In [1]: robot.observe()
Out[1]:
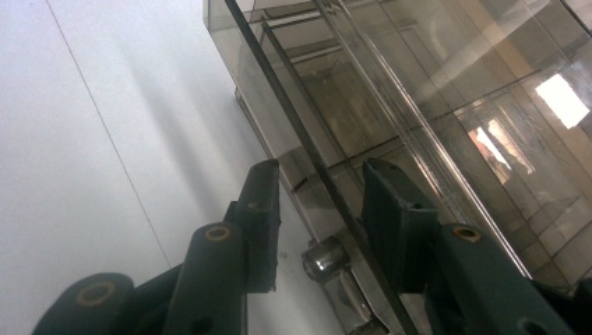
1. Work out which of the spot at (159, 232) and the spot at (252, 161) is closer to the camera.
the spot at (159, 232)
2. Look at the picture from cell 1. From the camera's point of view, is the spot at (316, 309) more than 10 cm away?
yes
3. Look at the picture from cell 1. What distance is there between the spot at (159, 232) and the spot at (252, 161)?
6.4 cm
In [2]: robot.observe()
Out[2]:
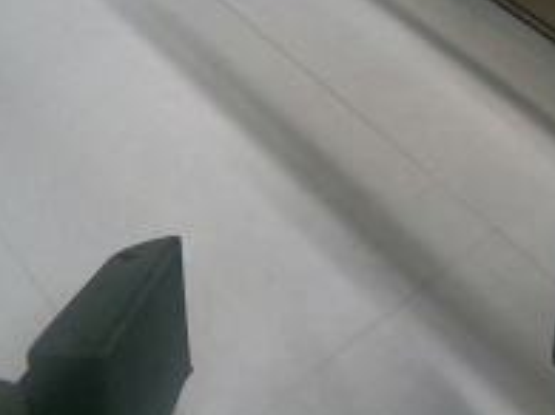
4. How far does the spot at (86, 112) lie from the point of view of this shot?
16.7 cm
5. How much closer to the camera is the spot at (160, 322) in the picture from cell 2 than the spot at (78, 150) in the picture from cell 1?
7.4 cm
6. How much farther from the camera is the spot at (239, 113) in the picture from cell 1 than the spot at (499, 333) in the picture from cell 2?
5.9 cm
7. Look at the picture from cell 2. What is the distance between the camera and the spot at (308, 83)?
17.9 cm
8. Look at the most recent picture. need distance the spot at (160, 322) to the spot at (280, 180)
7.7 cm
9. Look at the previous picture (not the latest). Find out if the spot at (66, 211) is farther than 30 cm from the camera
no
